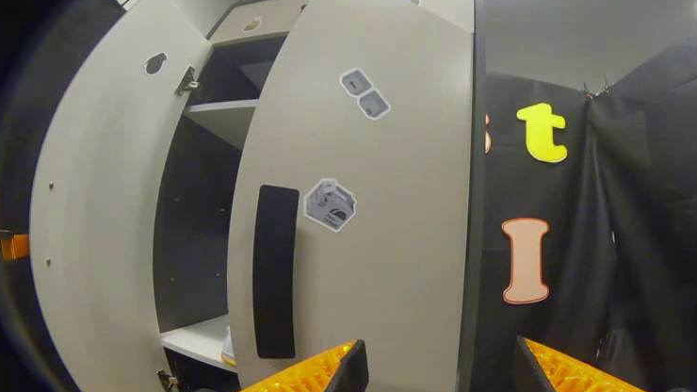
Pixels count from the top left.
Find which of the spot at 510,119 and the spot at 506,292 lies farther from the camera. Reply in plain English. The spot at 510,119 is deeper.
Give the 3D distance separating the spot at 506,292 and the spot at 617,278. Reply in plain English. I get 0.392 meters.
The spot at 554,56 is it farther from camera than the spot at 530,246? Yes
Pick the farther one: the spot at 617,278 or the spot at 658,307. Reply in plain English. the spot at 617,278
Depth reading at the spot at 630,300? Reply in plain English. The spot at 630,300 sits about 0.551 meters away.
How far apart, point to point, are the spot at 658,307 and the spot at 554,56? Reply in plain English. The distance is about 1.202 meters.
